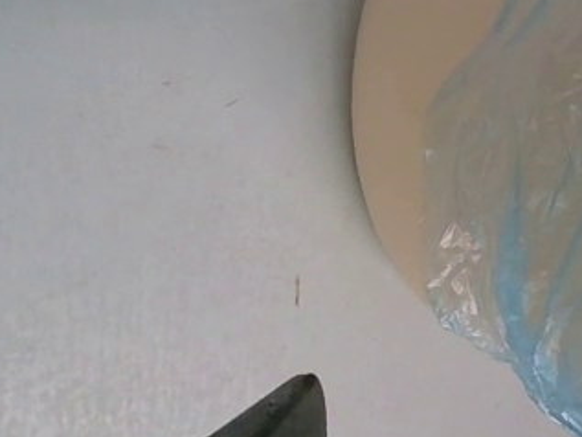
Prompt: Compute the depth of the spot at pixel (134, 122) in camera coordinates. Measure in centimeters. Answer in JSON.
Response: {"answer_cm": 21.6}

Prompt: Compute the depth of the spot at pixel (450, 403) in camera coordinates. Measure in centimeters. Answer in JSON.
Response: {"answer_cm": 33.3}

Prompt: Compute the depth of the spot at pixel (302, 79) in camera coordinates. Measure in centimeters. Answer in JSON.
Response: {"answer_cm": 24.1}

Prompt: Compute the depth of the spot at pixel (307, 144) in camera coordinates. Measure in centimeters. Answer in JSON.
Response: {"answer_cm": 24.9}

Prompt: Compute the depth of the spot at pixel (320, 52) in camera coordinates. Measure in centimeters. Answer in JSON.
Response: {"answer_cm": 24.3}

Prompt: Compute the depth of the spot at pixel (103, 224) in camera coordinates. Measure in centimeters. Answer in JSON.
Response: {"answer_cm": 21.9}

